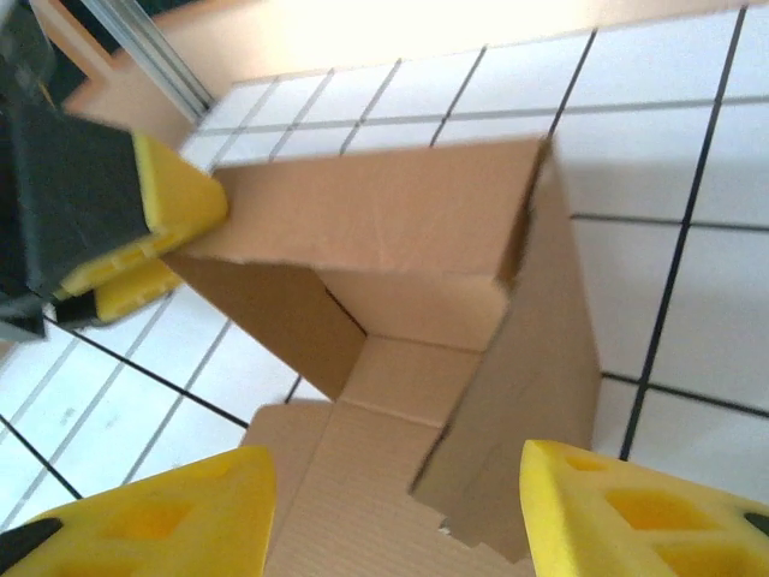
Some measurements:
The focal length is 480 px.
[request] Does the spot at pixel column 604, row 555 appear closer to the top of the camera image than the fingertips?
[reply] No
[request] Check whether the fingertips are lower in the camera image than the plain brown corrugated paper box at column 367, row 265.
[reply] Yes
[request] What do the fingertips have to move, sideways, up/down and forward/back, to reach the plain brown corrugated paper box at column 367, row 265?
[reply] Left: 0.7 cm, then up: 1.9 cm, then forward: 5.7 cm
